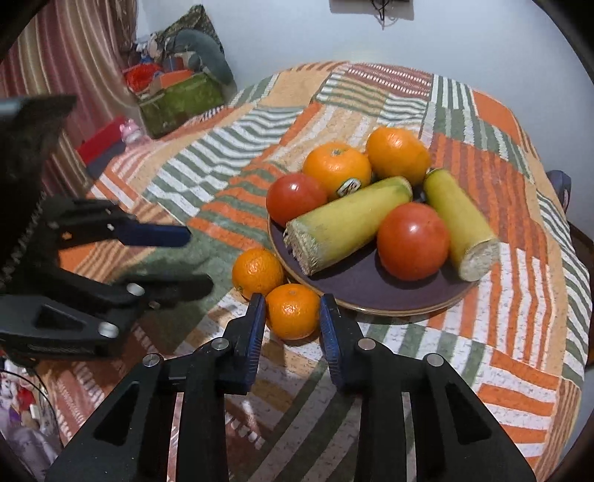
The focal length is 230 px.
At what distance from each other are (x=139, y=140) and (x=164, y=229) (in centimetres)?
87.9

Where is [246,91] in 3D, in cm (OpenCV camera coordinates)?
(-10.0, -35.0, 42.8)

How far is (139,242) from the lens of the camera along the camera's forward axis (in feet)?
0.444

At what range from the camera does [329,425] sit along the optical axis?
0.096m

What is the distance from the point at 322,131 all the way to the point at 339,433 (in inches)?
13.89

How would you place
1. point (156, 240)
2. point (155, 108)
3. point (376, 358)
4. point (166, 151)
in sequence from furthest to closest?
1. point (155, 108)
2. point (166, 151)
3. point (156, 240)
4. point (376, 358)

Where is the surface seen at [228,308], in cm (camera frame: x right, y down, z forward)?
(-4.6, 4.5, 15.9)

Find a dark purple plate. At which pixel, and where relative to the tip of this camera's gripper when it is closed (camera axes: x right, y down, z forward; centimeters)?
(364,286), offset (4.8, -1.0, 1.6)

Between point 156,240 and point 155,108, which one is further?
point 155,108

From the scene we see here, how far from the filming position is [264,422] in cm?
10.2

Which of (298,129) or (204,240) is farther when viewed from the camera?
(298,129)

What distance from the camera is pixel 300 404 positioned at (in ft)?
0.353

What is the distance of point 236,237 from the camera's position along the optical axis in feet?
0.661

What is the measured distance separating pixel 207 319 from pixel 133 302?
0.074 metres

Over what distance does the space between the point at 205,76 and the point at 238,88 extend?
25.9cm

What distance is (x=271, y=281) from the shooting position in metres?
0.145

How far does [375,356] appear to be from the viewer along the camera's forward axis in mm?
69

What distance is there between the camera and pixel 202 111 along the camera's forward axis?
4.065ft
